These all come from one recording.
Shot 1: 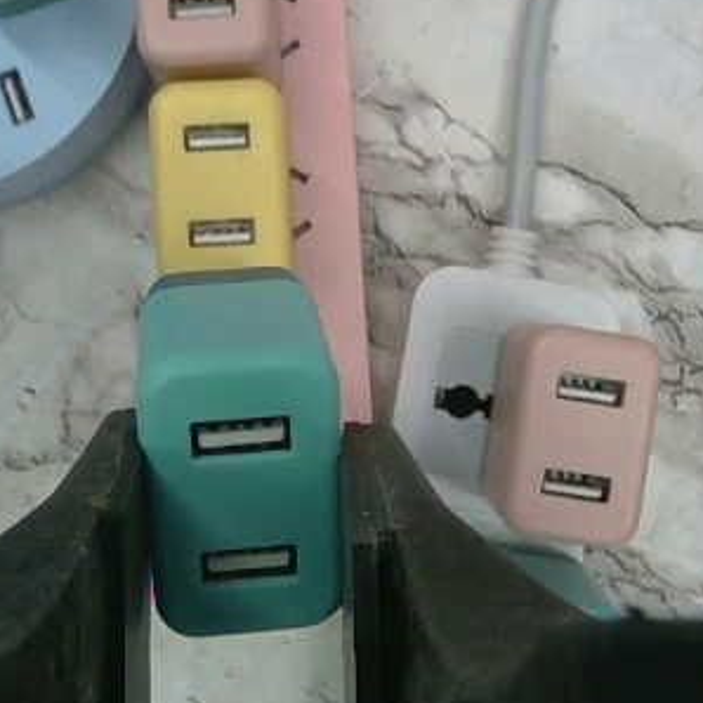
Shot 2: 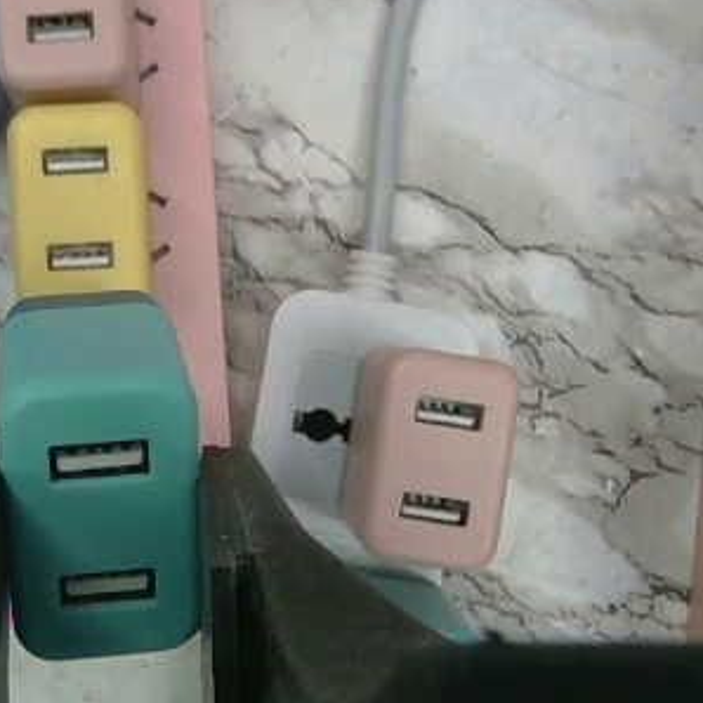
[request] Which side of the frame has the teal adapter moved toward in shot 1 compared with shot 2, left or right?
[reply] Right.
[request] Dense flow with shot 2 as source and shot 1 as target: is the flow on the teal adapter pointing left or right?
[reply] Right.
